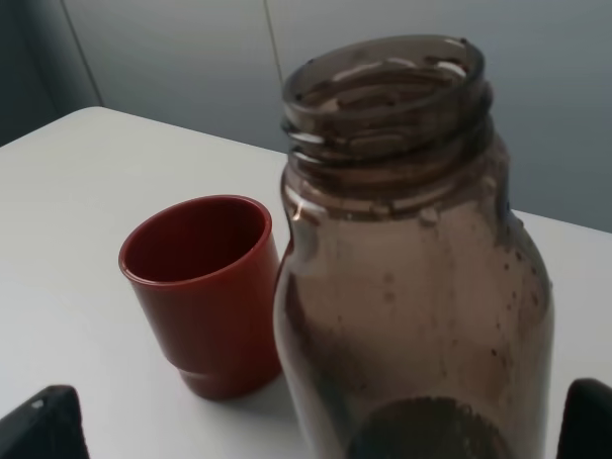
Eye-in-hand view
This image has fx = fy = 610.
Depth-wise, along the approach, the red cup lies in front of the fingers by 237 mm.
Lining my fingers up with the red cup takes a sideways move of 59 mm left.
